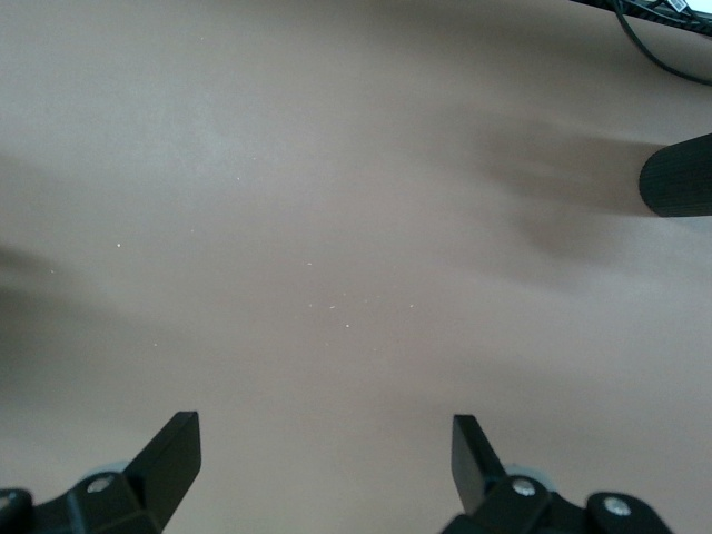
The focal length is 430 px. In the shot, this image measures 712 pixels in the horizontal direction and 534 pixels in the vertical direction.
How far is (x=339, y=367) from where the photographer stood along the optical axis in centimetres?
60.1

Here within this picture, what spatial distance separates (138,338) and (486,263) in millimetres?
495

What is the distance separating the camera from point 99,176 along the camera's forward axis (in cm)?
58.1

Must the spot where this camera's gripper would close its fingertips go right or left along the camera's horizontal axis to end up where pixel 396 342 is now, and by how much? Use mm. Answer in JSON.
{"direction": "right", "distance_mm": 63}

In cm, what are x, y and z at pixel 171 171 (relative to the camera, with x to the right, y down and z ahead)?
(-25.2, -13.1, 57.8)

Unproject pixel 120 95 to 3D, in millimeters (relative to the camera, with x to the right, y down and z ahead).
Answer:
(-318, -232, 570)

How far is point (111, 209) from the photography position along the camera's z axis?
1.918ft

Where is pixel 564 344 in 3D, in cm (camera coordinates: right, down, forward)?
(28.5, 10.5, 59.3)

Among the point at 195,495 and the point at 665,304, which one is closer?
the point at 665,304

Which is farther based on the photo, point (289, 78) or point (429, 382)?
point (429, 382)

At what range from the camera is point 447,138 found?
56.9 cm

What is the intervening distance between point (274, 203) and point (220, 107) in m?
0.144

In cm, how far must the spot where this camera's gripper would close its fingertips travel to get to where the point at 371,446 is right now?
48.9

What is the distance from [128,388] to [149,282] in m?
0.158

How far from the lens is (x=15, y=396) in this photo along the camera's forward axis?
0.613 m

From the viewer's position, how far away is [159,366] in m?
0.605

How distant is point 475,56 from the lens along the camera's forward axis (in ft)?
1.830

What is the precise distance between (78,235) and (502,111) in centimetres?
59.8

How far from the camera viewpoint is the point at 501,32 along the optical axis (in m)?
0.554

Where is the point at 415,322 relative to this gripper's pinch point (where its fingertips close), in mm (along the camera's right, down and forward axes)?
(89, 14, 430)

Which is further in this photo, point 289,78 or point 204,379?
point 204,379

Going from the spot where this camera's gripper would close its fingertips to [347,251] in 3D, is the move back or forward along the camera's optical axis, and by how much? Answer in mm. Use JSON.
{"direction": "forward", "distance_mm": 422}

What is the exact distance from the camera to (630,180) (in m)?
0.570

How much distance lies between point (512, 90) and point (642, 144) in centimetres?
18.8

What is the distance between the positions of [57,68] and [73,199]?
173mm
